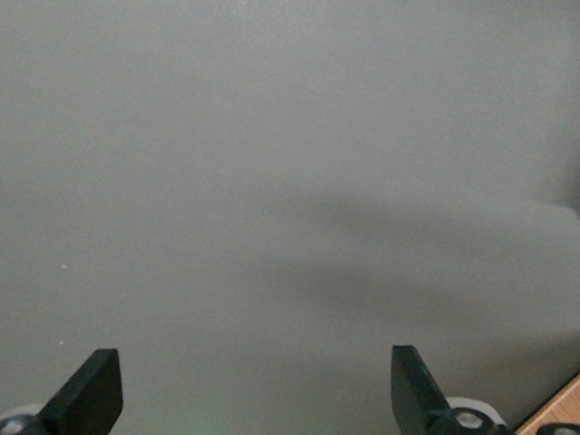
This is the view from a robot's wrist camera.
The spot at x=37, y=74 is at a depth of 0.51 m.
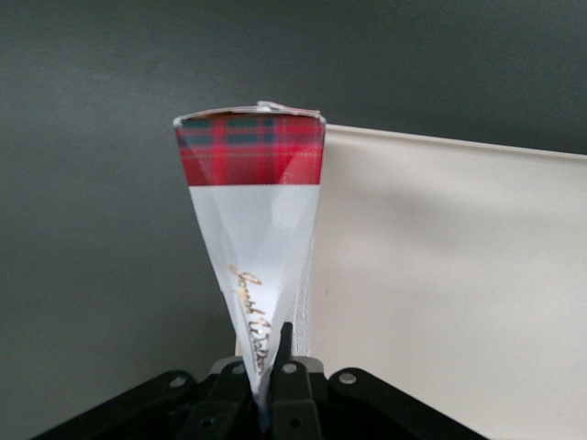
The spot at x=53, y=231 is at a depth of 0.27 m.
